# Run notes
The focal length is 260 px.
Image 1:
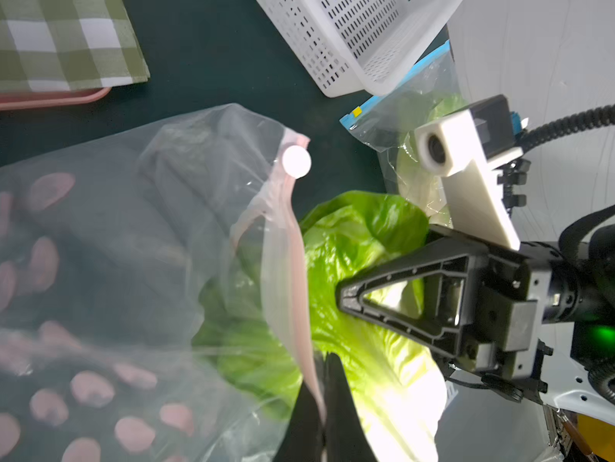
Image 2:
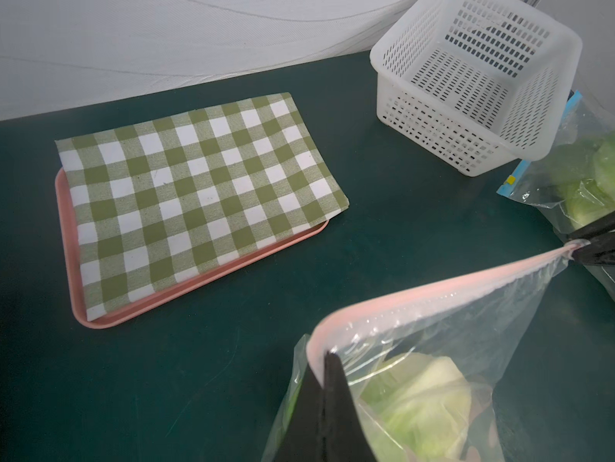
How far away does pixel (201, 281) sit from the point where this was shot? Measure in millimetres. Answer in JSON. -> {"estimate_mm": 305}
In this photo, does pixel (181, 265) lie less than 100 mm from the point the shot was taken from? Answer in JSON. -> {"estimate": false}
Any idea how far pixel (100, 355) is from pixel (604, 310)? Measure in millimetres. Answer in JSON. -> {"estimate_mm": 622}
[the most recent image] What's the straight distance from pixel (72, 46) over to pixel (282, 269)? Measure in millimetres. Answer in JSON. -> {"estimate_mm": 361}
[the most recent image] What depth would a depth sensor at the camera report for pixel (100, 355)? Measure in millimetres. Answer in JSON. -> {"estimate_mm": 280}
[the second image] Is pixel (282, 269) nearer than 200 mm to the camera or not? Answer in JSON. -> {"estimate": false}
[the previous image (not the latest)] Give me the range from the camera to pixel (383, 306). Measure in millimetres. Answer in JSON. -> {"estimate_mm": 155}
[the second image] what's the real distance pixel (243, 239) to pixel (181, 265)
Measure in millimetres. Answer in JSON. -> {"estimate_mm": 73}
